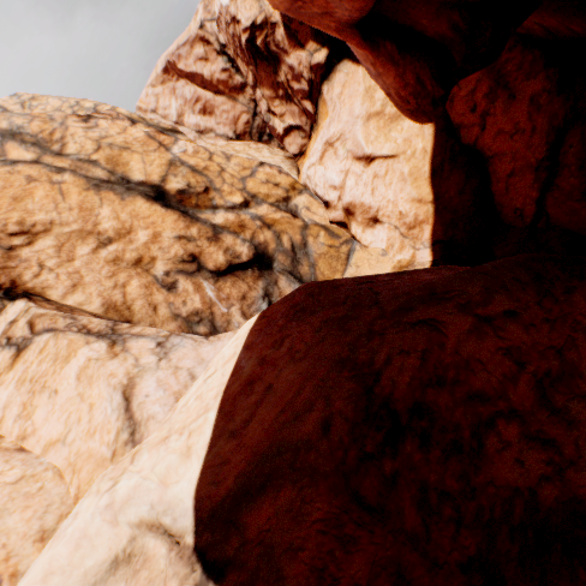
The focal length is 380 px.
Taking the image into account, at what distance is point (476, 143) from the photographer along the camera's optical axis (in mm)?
15061

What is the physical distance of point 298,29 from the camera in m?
18.5

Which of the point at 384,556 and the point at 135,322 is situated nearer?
the point at 384,556

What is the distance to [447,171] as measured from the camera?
52.3 feet

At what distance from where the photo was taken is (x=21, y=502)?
7431 millimetres

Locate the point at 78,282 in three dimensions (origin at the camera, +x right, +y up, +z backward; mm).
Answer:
(-7254, 368, -13413)

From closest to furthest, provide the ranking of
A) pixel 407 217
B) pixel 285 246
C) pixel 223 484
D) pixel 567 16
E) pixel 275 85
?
1. pixel 223 484
2. pixel 567 16
3. pixel 407 217
4. pixel 285 246
5. pixel 275 85

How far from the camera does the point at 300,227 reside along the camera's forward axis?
724 inches

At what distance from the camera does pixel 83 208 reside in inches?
599

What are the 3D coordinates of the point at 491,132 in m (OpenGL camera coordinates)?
(7.71, 6.21, -14.31)

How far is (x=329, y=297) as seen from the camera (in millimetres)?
2529

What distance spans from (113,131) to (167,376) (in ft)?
47.2

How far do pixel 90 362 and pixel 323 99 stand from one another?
648 inches

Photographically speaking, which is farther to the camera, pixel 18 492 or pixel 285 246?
pixel 285 246

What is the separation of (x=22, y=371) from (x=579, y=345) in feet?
38.5

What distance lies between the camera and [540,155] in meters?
13.1

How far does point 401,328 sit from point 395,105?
27.3 ft

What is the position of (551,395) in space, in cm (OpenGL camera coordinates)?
(162, -64, -236)

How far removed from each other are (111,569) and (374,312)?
187cm

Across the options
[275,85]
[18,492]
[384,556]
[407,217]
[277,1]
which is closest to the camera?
[384,556]

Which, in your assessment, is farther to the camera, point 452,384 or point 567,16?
point 567,16

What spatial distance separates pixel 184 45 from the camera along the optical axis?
30.4m

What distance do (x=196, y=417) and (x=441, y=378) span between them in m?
1.53
